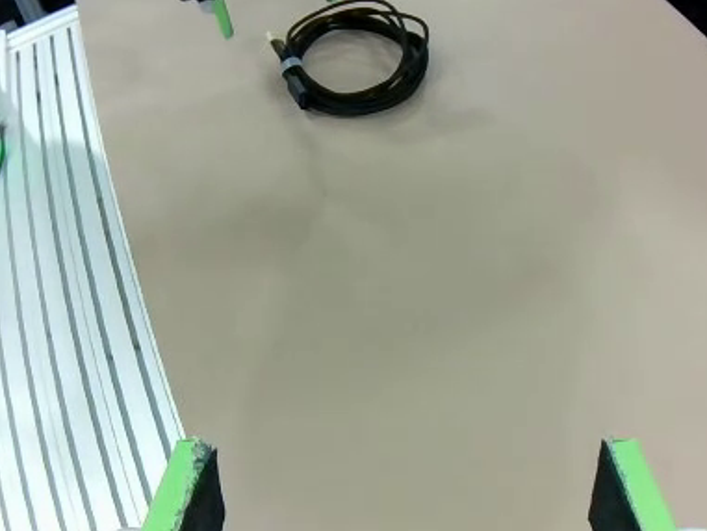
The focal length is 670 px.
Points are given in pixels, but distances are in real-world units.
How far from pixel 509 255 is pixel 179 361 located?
0.825ft

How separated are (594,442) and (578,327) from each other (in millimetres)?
84

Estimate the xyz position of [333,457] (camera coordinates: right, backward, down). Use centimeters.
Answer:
(-1.4, -41.6, 12.2)

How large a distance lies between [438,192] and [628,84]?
8.98 inches

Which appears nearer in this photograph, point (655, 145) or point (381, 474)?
point (381, 474)

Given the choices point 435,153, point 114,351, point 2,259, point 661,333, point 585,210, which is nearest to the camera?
point 661,333

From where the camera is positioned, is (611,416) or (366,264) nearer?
(611,416)

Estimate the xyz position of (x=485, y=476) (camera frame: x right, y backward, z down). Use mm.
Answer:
(83, -402, 132)

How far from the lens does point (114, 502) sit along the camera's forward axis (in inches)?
21.78

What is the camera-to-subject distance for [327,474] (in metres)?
0.411

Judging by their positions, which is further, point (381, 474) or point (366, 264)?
point (366, 264)

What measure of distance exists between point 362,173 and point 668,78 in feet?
1.040

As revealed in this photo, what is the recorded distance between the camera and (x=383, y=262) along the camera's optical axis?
49.1 centimetres

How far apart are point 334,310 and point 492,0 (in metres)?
0.391

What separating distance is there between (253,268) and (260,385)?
0.094m

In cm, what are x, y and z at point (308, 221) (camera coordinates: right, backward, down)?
(-3.4, -51.6, -3.4)

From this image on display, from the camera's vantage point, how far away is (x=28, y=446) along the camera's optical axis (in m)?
0.588

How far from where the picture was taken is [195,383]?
451 millimetres

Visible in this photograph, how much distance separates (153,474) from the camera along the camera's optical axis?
0.566 meters

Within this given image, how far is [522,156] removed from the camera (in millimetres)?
536

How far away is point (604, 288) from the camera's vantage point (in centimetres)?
46.5

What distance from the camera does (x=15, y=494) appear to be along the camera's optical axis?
56.1 centimetres

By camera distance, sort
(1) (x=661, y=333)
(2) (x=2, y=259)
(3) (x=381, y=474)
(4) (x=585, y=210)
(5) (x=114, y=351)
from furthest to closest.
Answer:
(2) (x=2, y=259) > (5) (x=114, y=351) > (4) (x=585, y=210) > (1) (x=661, y=333) > (3) (x=381, y=474)
